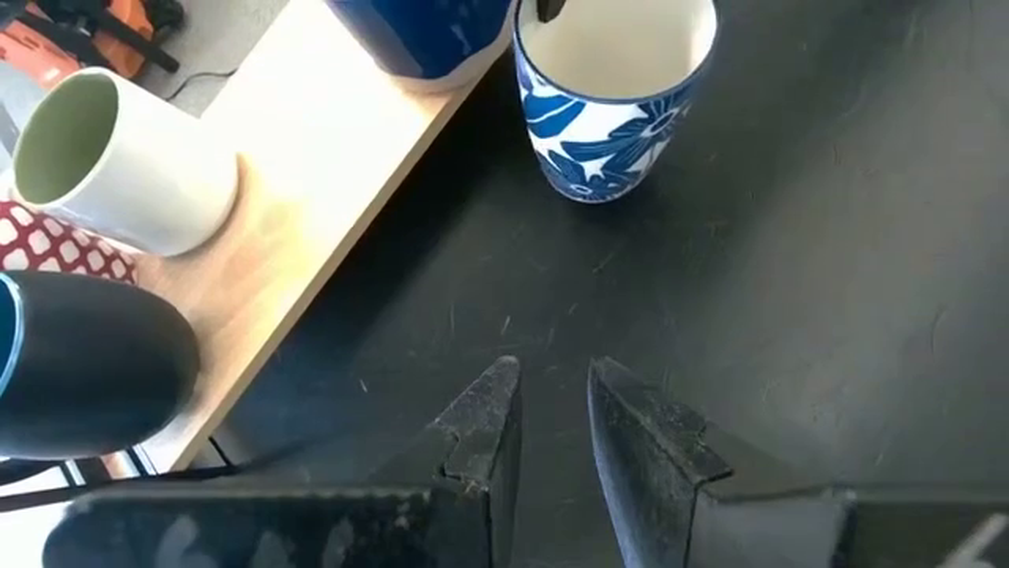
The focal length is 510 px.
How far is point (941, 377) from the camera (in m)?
0.240
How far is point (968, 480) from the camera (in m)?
0.227
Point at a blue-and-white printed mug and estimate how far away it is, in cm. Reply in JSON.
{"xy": [615, 57], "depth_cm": 24.3}
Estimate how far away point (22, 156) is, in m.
0.320
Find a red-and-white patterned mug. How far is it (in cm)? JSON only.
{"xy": [43, 245], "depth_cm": 32.1}
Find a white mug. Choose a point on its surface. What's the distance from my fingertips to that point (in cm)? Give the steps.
Where the fingertips would meet: pixel (556, 377), depth ≈ 11.0 cm
White mug: pixel (123, 168), depth ≈ 29.5 cm
Forward = object depth − fingertip depth = 29.5 − 11.0 = 18.5 cm
Right of the fingertips ≈ -23.5 cm
Down from the fingertips ≈ -8.9 cm
Straight-line distance = √(forward² + right² + down²) = √(18.5² + (-23.5)² + (-8.9)²) = 31.2 cm
